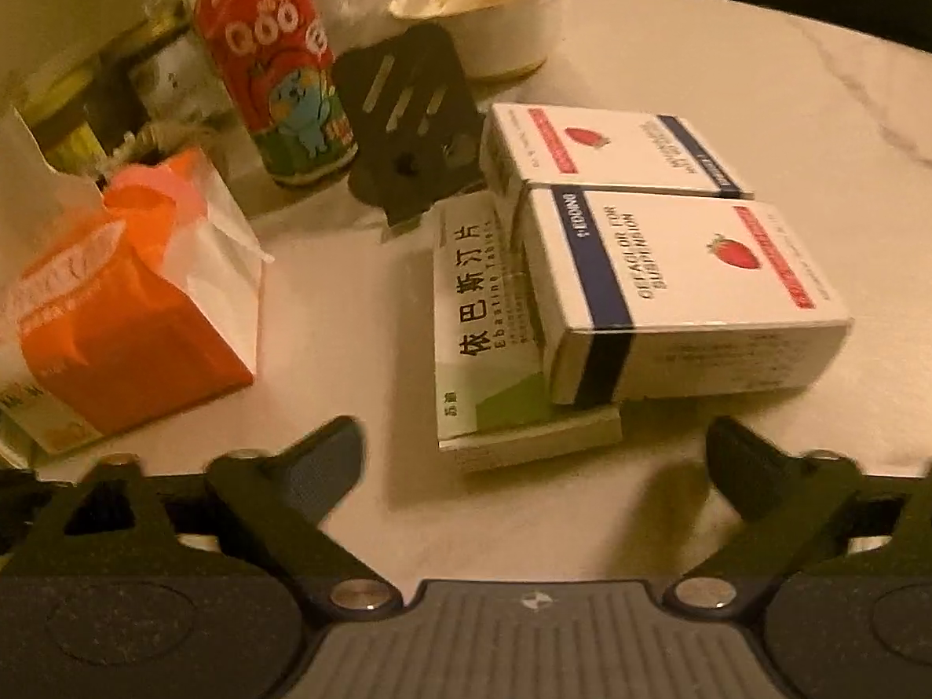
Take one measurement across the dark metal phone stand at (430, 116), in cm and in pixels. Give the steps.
Real span ≈ 5.7 cm
Edges: (357, 145), (475, 100)
Apparent span = √((475 - 357)² + (145 - 100)²) = 126 px
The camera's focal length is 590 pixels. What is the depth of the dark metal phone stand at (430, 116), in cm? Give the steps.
Distance = focal length · real span / apparent span = 590 · 5.7 / 126 = 26.7 cm
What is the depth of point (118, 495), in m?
0.066
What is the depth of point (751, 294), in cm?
14.8
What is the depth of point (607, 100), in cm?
31.0
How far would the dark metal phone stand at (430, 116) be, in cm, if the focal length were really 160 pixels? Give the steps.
Distance = focal length · real span / apparent span = 160 · 5.7 / 126 = 7.2 cm
